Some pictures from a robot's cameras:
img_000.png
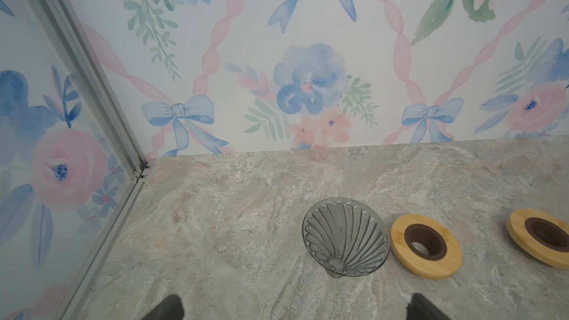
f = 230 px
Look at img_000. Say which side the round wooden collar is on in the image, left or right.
right
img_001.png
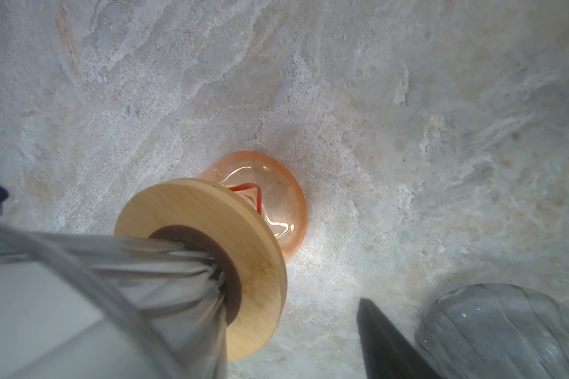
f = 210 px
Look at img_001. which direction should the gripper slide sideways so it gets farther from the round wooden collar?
right
